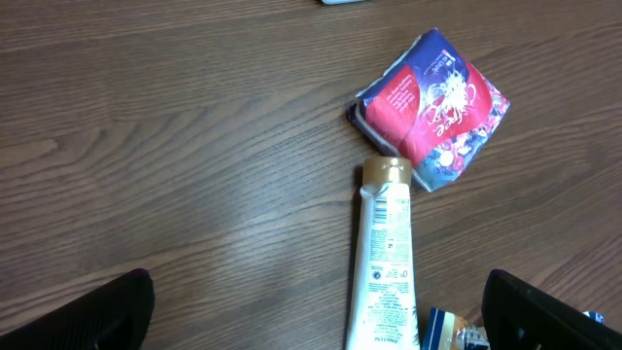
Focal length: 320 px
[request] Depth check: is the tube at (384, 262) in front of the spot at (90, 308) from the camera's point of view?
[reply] No
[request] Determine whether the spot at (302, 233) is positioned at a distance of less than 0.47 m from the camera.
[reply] Yes
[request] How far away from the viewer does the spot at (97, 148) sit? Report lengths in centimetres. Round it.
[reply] 28 cm
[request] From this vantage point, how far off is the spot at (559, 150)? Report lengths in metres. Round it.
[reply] 0.42 m
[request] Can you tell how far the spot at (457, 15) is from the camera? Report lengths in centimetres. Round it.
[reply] 42 cm
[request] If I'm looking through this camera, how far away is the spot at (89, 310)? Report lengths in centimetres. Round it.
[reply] 7 cm
